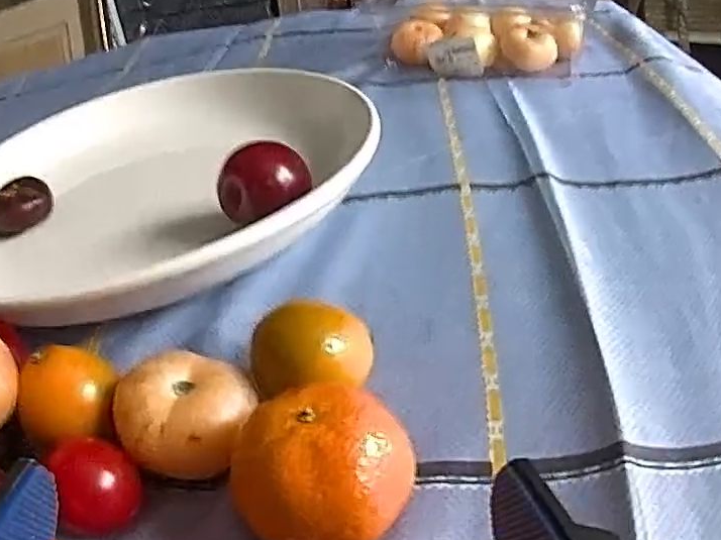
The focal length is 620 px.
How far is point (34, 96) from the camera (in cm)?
61.8
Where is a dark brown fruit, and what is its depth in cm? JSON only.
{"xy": [19, 202], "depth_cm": 32.3}
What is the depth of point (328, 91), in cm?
34.9
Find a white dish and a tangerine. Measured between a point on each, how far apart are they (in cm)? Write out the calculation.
White dish: at (137, 234), depth ≈ 30.7 cm
Tangerine: at (322, 466), depth ≈ 14.4 cm
Gap in the image plane ≈ 10.8 cm
Depth gap = 30.7 - 14.4 = 16.3 cm
Straight-line distance = sqrt(gap in the image plane^2 + depth gap^2) = sqrt(10.8^2 + 16.3^2) = 19.6 cm
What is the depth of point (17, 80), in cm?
69.8
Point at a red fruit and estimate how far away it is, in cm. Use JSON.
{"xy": [98, 479], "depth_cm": 16.9}
